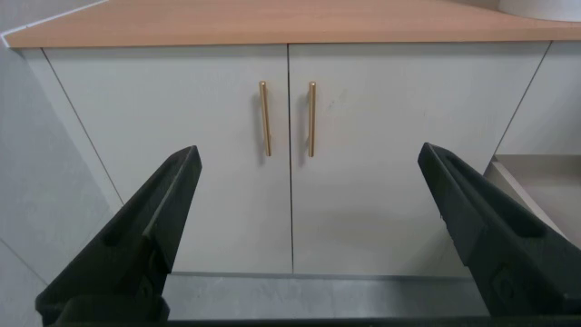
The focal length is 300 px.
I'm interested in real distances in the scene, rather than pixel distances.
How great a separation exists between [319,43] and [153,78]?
0.285 meters

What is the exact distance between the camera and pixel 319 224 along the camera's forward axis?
2.404 ft

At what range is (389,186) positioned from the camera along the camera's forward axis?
0.644 m

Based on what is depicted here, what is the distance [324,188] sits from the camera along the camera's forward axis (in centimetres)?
65.4

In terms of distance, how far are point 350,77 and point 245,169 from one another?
282 mm

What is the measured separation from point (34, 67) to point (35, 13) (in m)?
0.102

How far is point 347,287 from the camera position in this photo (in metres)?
0.948

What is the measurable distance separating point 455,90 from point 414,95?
2.67 inches

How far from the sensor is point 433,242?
2.510ft

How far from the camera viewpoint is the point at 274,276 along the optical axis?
97.4 centimetres

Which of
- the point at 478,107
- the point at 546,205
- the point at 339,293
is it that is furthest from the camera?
the point at 339,293

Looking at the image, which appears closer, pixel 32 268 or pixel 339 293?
pixel 32 268

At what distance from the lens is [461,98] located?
1.662 feet

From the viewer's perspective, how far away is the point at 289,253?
2.685 ft

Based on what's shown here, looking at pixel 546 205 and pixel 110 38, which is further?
pixel 546 205

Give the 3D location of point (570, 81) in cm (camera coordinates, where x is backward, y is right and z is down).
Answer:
(-48.2, 46.8, -14.5)

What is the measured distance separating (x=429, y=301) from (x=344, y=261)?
32.6cm

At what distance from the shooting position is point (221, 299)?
931 millimetres

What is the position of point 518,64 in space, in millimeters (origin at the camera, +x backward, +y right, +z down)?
(-465, 369, -168)

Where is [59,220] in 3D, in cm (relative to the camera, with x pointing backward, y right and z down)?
(-57.5, -45.1, 10.1)

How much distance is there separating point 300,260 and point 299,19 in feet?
2.006

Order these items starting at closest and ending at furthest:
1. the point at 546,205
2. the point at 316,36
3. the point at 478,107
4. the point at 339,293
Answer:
the point at 316,36 < the point at 478,107 < the point at 546,205 < the point at 339,293
